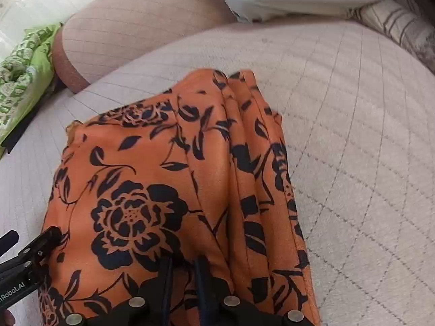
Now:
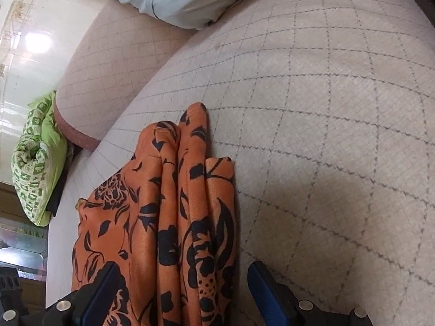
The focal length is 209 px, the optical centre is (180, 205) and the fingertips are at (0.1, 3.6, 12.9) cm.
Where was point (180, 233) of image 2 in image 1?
[256, 150]
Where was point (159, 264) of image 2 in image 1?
[238, 172]
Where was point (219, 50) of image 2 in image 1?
[266, 44]
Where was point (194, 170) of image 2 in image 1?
[266, 110]
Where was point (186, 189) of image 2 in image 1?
[262, 120]
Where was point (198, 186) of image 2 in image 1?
[272, 121]
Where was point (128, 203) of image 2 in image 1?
[175, 121]
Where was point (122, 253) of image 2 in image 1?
[168, 165]
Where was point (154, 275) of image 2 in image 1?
[228, 183]
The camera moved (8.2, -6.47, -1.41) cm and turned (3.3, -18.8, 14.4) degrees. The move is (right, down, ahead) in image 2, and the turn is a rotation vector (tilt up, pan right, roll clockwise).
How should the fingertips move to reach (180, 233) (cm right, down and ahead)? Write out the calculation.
In image 1: (256, 150)
Lens distortion: small
Without the rotation = (256, 150) rotated by (-3.3, 18.8, -14.4) degrees = (326, 124)
Disparity in x = 326 - 180 = 146 px
Pixels from centre = 326 - 180 = 146 px
Depth = (focal length * move right - pixels from centre * move ahead) / disparity = (209 * 8.2 - 146 * (-1.41)) / 146 = (1713.8 - (-205.86)) / 146 = 1919.66 / 146 = 13.1 cm
Right of the camera = (x - centre x) * depth / focal length = (180 - 180) * 13.1 / 209 = 0.0 cm
Down from the camera = (y - centre y) * depth / focal length = (233 - 205) * 13.1 / 209 = 1.8 cm
Offset = (right, down, depth) - fingertips = (0.0, 1.8, 13.1) - (0.1, 3.6, 12.9) = (-0.1, -1.8, 0.2) cm
Is that point where the fingertips would close? maybe
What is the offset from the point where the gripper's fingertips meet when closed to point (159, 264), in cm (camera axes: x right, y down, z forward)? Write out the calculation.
In image 1: (238, 172)
Lens distortion: small
Without the rotation = (238, 172) rotated by (-3.3, 18.8, -14.4) degrees = (310, 155)
Disparity in x = 310 - 159 = 151 px
Pixels from centre = 310 - 180 = 130 px
Depth = (focal length * move right - pixels from centre * move ahead) / disparity = (209 * 8.2 - 130 * (-1.41)) / 151 = (1713.8 - (-183.3)) / 151 = 1897.1 / 151 = 12.6 cm
Right of the camera = (x - centre x) * depth / focal length = (159 - 180) * 12.6 / 209 = -1.3 cm
Down from the camera = (y - centre y) * depth / focal length = (264 - 205) * 12.6 / 209 = 3.6 cm
Offset = (right, down, depth) - fingertips = (-1.3, 3.6, 12.6) - (0.1, 3.6, 12.9) = (-1.4, 0.0, -0.3) cm
Is that point where the fingertips would close? yes
